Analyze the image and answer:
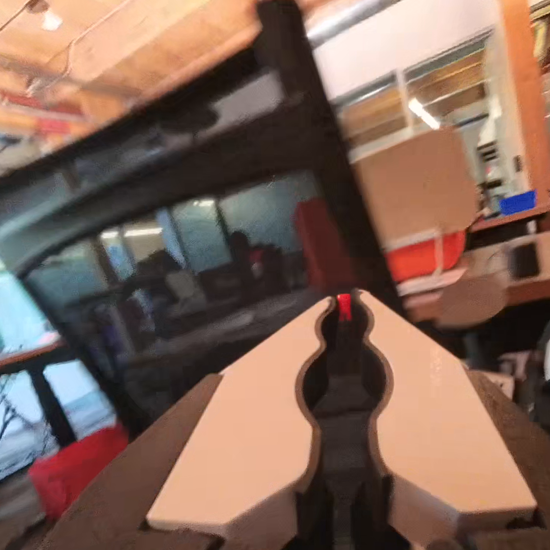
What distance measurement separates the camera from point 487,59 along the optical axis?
4171mm

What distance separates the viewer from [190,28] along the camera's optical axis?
4837 mm

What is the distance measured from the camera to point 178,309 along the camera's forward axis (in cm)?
46.1

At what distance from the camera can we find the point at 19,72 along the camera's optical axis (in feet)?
16.372

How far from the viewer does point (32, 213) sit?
0.431 metres

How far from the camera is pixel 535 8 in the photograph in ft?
12.144

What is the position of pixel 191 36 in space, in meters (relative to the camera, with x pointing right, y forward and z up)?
(-0.787, 4.956, 2.442)

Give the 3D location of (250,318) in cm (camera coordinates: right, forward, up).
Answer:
(-2.2, 43.5, -5.1)

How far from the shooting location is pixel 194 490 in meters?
0.067

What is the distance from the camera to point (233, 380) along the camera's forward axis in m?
0.093

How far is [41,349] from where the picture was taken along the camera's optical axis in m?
2.062

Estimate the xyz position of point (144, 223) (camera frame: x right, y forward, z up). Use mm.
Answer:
(-114, 411, 40)
